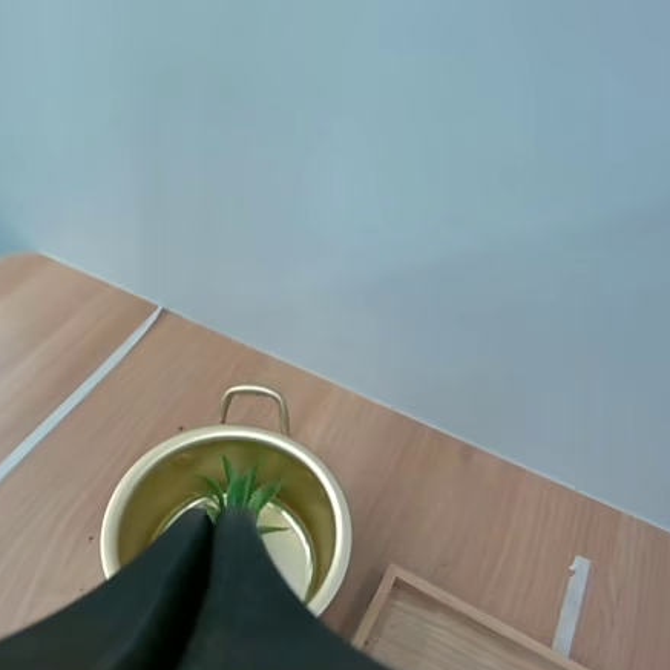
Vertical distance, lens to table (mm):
438
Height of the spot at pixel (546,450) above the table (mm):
32
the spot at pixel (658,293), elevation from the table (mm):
210
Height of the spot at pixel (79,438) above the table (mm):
0
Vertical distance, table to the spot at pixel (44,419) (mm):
0
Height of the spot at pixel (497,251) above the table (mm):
201
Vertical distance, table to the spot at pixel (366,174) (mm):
226
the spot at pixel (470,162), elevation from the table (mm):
255
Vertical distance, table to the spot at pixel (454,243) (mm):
196
